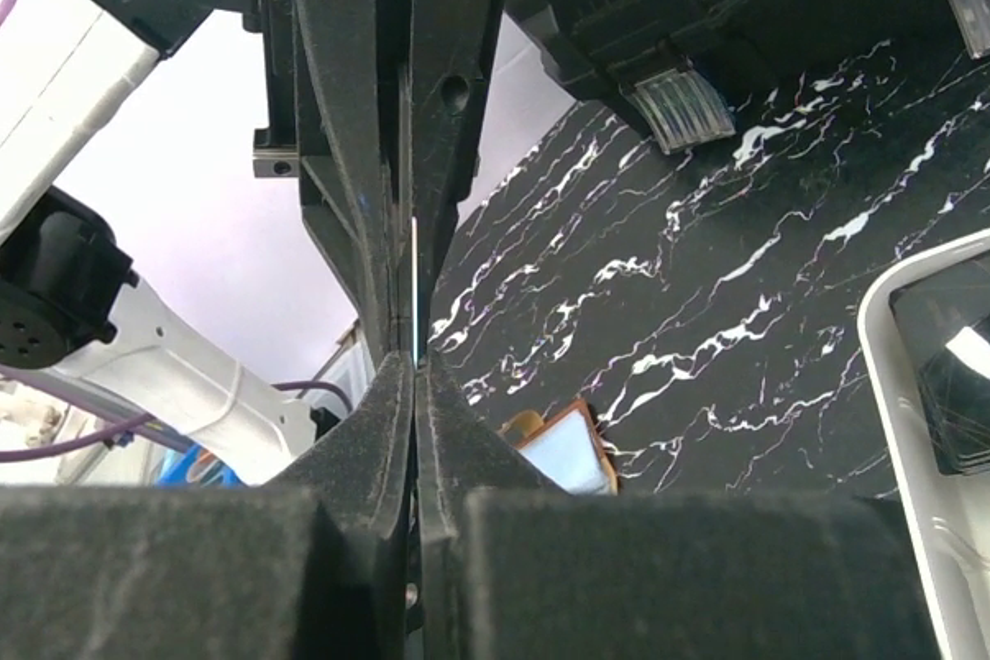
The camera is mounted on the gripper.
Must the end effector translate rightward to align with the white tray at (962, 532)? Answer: Yes.
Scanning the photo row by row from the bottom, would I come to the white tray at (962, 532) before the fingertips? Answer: Yes.
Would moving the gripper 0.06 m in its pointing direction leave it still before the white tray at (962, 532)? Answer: No.
